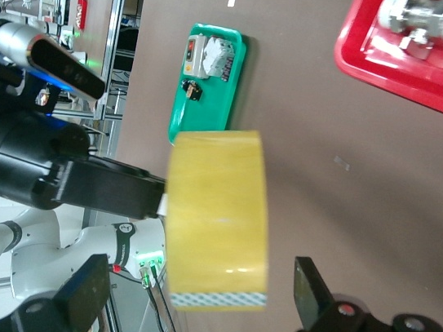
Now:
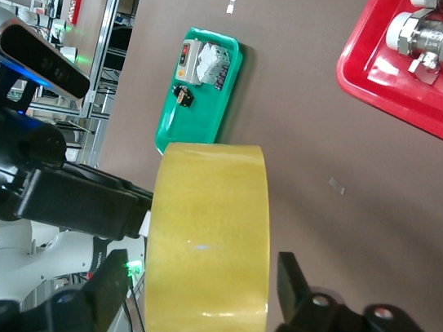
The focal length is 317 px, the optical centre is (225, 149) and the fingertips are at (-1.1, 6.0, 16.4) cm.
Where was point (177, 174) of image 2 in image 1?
[187, 158]
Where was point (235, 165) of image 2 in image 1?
[236, 147]
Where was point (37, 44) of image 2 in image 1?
[60, 54]
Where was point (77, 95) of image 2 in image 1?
[96, 97]
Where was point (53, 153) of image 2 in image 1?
[79, 149]
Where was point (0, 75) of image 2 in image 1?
[29, 83]
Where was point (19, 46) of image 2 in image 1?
[46, 57]
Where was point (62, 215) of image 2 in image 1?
[92, 199]
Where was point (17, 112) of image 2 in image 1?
[45, 115]
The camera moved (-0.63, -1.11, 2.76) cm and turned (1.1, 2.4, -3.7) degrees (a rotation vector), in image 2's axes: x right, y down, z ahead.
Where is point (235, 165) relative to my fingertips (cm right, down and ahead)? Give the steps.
In image 1: (236, 147)
Lens distortion: small
Without the rotation = (236, 147) rotated by (-1.1, -2.4, 3.7) degrees = (223, 153)
Disparity in x = 223 - 235 = -12 px
Pixels from centre = 223 - 225 = -2 px
Depth = (focal length · move right - pixels from centre · move ahead) / disparity = (317 · (-0.63) - (-2) · 2.76) / (-12) = (-199.71 - (-5.52)) / (-12) = -194.19 / (-12) = 16.2 cm
Right of the camera = (x - centre x) · depth / focal length = (235 - 225) · 16.2 / 317 = 0.5 cm
Down from the camera = (y - centre y) · depth / focal length = (165 - 149) · 16.2 / 317 = 0.8 cm
From the fingertips = (right, down, depth) - fingertips = (0.5, 0.8, 16.2) - (-1.1, 6.0, 16.4) = (1.6, -5.2, -0.2) cm
Would closing now pinch that exact spot? no
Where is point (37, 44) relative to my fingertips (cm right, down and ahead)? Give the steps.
In image 1: (60, 54)
Lens distortion: small
Without the rotation = (60, 54) rotated by (-1.1, -2.4, 3.7) degrees = (50, 47)
Disparity in x = 50 - 37 = 13 px
Pixels from centre = 50 - 225 = -175 px
Depth = (focal length · move right - pixels from centre · move ahead) / disparity = (317 · (-0.63) - (-175) · 2.76) / 13 = (-199.71 - (-483)) / 13 = 283.29 / 13 = 21.8 cm
Right of the camera ≈ -13.1 cm
Down from the camera ≈ -7.3 cm
From the fingertips = (right, down, depth) - fingertips = (-13.1, -7.3, 21.8) - (-1.1, 6.0, 16.4) = (-12.0, -13.3, 5.4) cm
Would closing now pinch that exact spot? no
